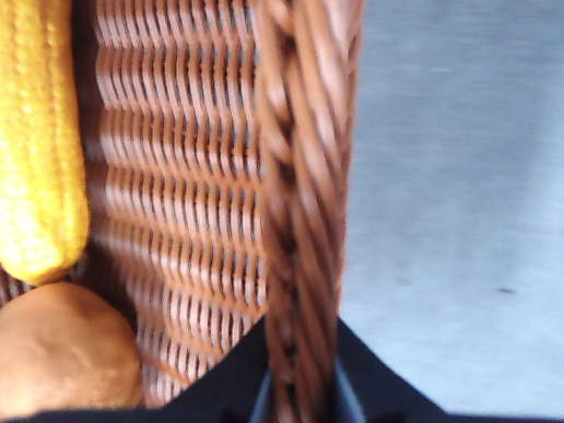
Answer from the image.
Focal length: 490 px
Q1. Determine whether the point at [518, 247] is positioned at a distance of less than 0.47 meters from the camera. (Y/N)
A1. Y

Q2. Estimate the camera's range to the brown potato seen at [51, 354]. (Unit: m) Leave out the unit.
A2. 0.185

Q3. How far is the point at [277, 338] located from the point at [459, 314]? (Unit: m) Leave out the unit.
A3. 0.205

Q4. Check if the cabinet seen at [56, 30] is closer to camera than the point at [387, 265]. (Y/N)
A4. No cabinet in view

